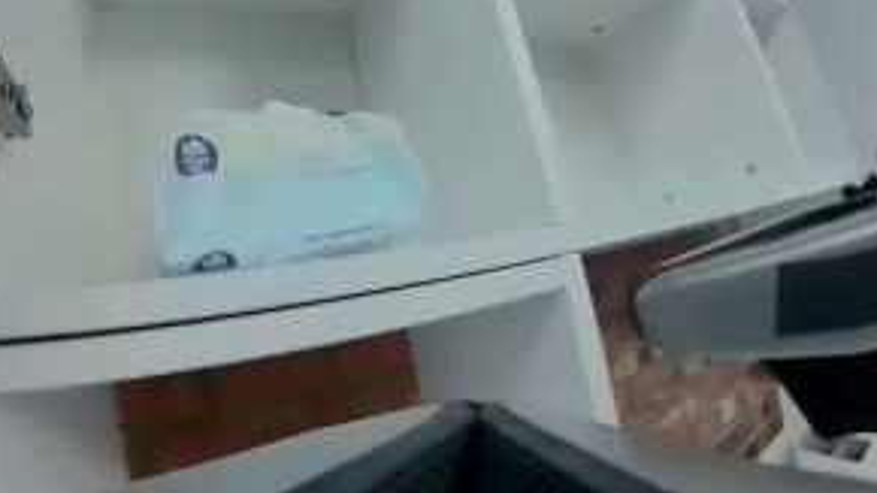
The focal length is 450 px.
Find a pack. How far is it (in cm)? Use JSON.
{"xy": [282, 189], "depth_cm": 19.7}
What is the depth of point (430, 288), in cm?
19.6
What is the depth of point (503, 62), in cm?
27.3
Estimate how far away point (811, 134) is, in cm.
67.6
